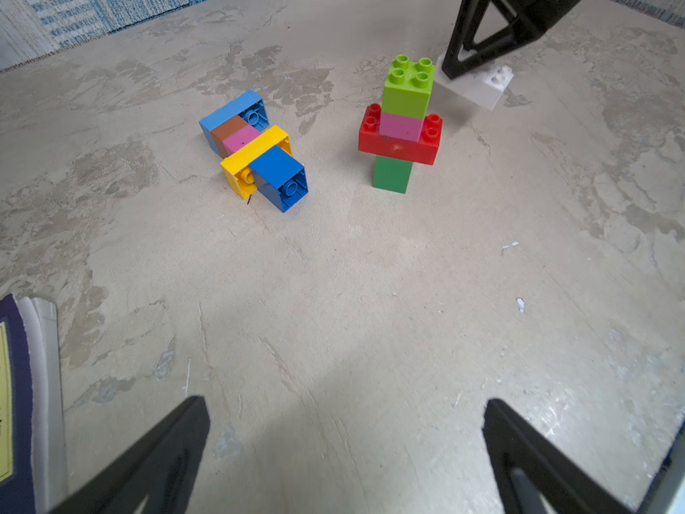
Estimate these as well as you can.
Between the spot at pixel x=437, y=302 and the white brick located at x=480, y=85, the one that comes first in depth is the spot at pixel x=437, y=302.
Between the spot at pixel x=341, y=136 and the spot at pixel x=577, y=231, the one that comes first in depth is the spot at pixel x=577, y=231.
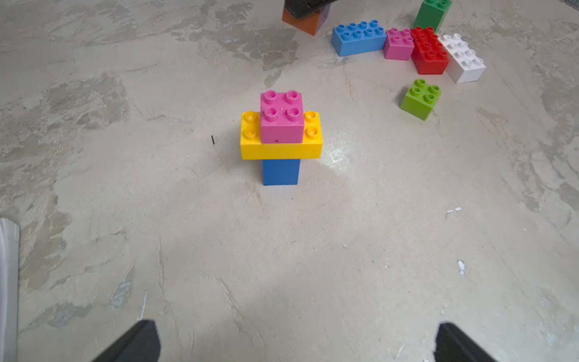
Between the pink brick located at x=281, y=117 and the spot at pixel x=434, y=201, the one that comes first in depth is the pink brick located at x=281, y=117.
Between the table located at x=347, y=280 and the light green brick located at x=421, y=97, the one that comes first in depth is the table.
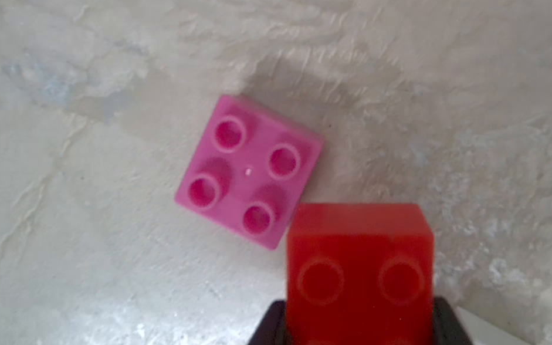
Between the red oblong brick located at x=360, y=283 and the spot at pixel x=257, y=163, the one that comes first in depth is the red oblong brick located at x=360, y=283.
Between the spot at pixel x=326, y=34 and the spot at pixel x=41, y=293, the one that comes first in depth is the spot at pixel x=326, y=34.
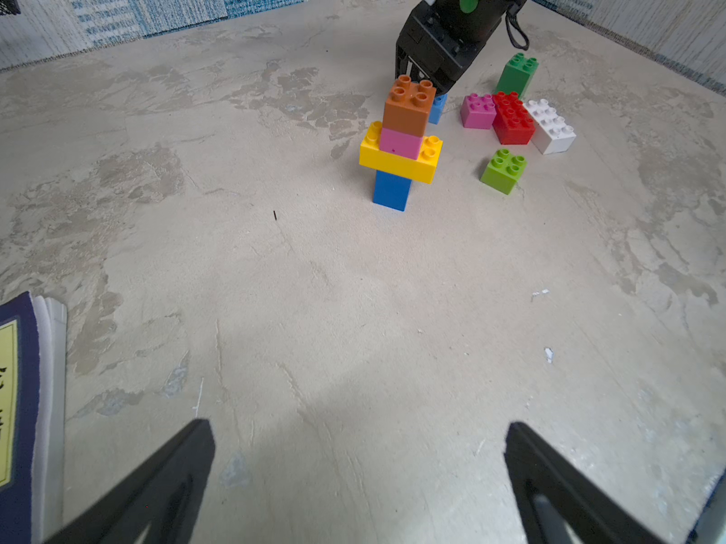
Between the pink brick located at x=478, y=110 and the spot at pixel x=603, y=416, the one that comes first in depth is the spot at pixel x=603, y=416.
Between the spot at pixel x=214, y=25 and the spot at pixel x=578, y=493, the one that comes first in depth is the spot at pixel x=578, y=493.
